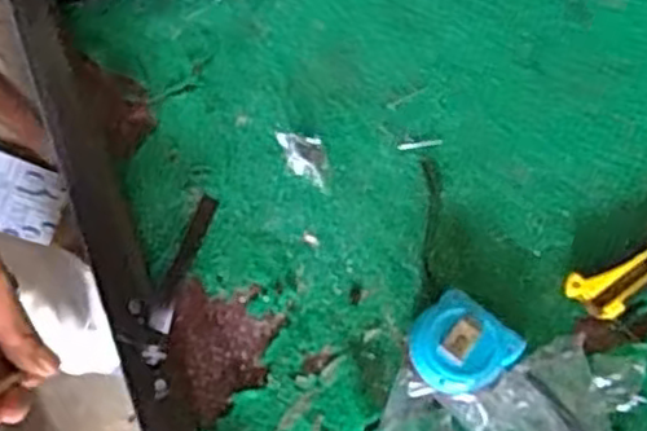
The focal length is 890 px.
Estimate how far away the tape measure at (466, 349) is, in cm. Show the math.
Endpoints: (417, 317), (498, 379)
Real size ≈ 7.4 cm
Size in pixels = √((498 − 417)² + (379 − 317)²) = 102 px
Depth = focal length × real size / size in pixels = 890 × 7.4 / 102 = 64.6 cm
